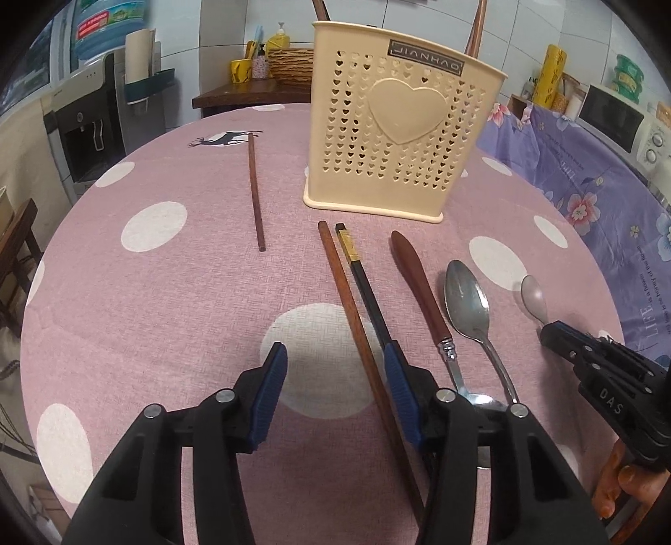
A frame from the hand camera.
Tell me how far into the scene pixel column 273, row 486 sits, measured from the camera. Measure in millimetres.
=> Estimated at 88 millimetres.
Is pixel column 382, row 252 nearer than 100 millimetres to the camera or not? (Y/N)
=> N
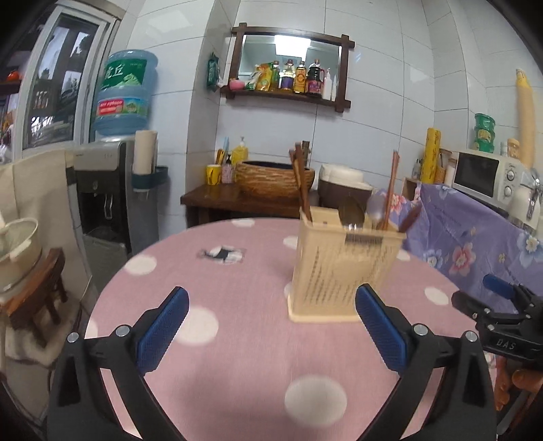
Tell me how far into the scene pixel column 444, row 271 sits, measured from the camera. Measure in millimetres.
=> Estimated at 699 millimetres.
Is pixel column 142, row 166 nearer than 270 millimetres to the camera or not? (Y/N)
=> N
